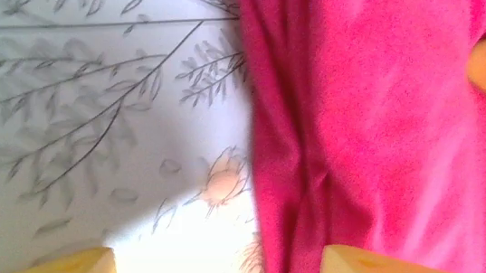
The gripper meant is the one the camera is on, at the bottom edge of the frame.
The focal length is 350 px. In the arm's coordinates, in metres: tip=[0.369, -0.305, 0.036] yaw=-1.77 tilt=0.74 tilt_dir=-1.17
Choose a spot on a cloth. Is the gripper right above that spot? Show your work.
Cloth: at (366, 10)
Spot straight below the gripper: (184, 242)
Gap right in the picture ≈ 0.050 m
Gap up in the picture ≈ 0.071 m
Picture right, in the arm's axes = (cos(yaw), sin(yaw)) = (cos(-1.77), sin(-1.77)) = (-0.198, -0.980)
Picture up, in the arm's axes = (-sin(yaw), cos(yaw)) = (0.980, -0.198)
Move = gap right × picture right + gap up × picture up = 0.050 × (-0.198, -0.980) + 0.071 × (0.980, -0.198) = (0.060, -0.063) m
Target = tip + move = (0.369, -0.305) + (0.060, -0.063) = (0.429, -0.368) m
Length of the move = √(0.060² + (-0.063)²) = 0.087 m
Lined up (within 0.02 m)? 0.087 ≥ 0.02, so no
